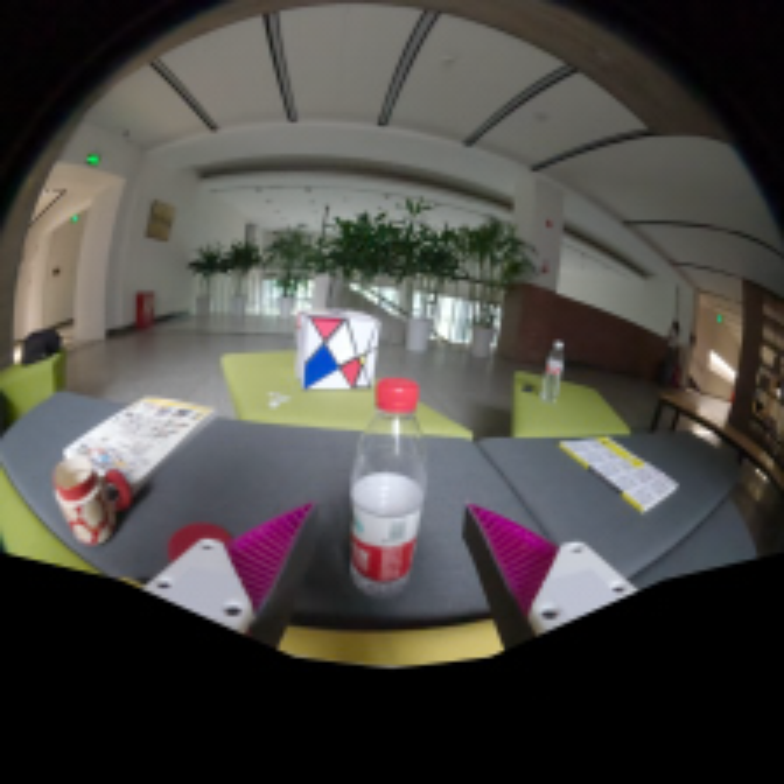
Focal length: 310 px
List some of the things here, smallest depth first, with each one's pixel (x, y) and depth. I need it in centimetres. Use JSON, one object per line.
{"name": "clear plastic bottle", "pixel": [390, 460], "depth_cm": 22.7}
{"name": "red round coaster", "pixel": [204, 530], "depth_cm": 29.8}
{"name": "colorful geometric paper bag", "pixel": [334, 348], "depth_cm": 81.9}
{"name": "green ottoman", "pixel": [264, 386], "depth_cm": 82.9}
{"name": "green ottoman", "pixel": [579, 411], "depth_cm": 100.7}
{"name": "clear plastic bottle", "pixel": [554, 365], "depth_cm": 103.6}
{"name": "green potted plant", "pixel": [358, 250], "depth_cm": 328.9}
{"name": "red fire extinguisher box", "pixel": [145, 299], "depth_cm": 351.2}
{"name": "green potted plant", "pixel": [425, 257], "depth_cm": 360.7}
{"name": "green potted plant", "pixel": [491, 257], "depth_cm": 364.5}
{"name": "green potted plant", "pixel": [208, 264], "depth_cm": 489.2}
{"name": "green potted plant", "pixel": [243, 260], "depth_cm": 505.9}
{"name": "green potted plant", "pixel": [292, 253], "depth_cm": 524.9}

